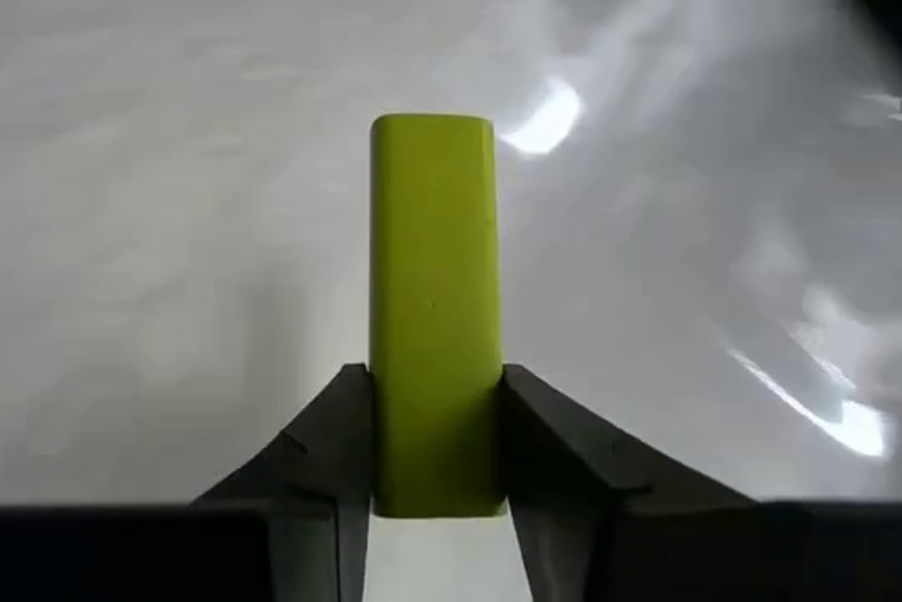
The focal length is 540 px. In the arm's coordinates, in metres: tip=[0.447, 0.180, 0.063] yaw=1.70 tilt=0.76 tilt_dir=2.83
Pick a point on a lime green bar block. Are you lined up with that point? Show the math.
Lime green bar block: at (435, 286)
Going straight down, the gripper lands at: (427, 395)
Error right in the image ≈ -0.006 m
Error up in the image ≈ 0.018 m
Image right, in the arm's axes = (cos(yaw), sin(yaw)) = (cos(1.70), sin(1.70)) = (-0.129, 0.992)
Image up, in the arm's axes = (-sin(yaw), cos(yaw)) = (-0.992, -0.129)
Move = error right × image right + error up × image up = -0.006 × (-0.129, 0.992) + 0.018 × (-0.992, -0.129) = (-0.017, -0.008) m
Target = tip + move = (0.447, 0.180) + (-0.017, -0.008) = (0.430, 0.172) m
Distance to move = √((-0.017)² + (-0.008)²) = 0.019 m
Lined up (within 0.02 m)? 0.019 < 0.02, so yes
